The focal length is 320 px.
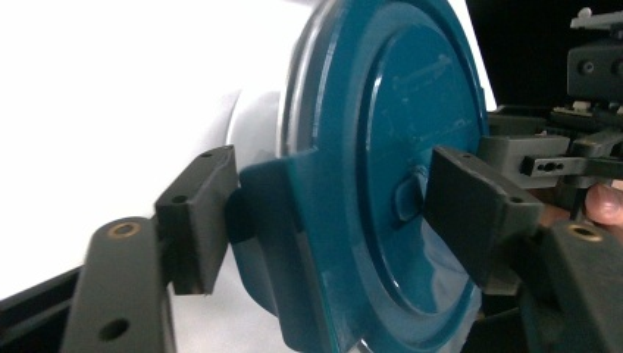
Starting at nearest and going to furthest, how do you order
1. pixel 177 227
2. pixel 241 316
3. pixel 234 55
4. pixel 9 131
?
pixel 177 227 → pixel 9 131 → pixel 241 316 → pixel 234 55

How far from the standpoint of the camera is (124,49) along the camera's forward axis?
0.413ft

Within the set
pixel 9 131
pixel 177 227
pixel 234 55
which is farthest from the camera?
pixel 234 55

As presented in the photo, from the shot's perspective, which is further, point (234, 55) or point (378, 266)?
point (234, 55)

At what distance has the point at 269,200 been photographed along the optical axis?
7.5 cm

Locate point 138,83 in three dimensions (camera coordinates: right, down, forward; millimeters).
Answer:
(-69, -38, 127)

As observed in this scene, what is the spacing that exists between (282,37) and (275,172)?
0.145m

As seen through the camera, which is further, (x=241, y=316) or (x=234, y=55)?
(x=234, y=55)

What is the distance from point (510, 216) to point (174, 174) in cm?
11.7

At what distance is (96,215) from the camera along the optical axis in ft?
0.357

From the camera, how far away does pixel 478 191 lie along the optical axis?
0.248 feet

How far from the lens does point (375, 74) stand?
8.7cm

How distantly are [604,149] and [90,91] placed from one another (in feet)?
0.720

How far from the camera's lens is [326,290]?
0.075 m

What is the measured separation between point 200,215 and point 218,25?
0.401 feet

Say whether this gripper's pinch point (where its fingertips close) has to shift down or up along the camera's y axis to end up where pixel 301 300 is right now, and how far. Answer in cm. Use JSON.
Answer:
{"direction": "down", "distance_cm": 3.5}

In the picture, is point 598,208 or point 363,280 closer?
point 363,280

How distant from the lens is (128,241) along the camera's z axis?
0.065 meters

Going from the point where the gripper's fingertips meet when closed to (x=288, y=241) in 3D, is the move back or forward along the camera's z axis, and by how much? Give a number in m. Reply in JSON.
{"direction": "back", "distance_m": 0.033}

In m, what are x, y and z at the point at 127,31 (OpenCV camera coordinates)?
(-0.075, -0.059, 0.128)

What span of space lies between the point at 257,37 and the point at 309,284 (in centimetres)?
14.7

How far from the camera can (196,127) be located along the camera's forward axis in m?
0.141

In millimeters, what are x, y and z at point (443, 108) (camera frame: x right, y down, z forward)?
(55, -29, 133)

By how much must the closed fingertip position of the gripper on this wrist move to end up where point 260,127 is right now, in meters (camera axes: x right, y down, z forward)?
(-0.028, -0.018, 0.038)

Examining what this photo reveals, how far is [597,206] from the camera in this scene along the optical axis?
0.174 m

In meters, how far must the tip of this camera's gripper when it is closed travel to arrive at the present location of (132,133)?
0.076

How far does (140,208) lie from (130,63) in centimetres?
5.8
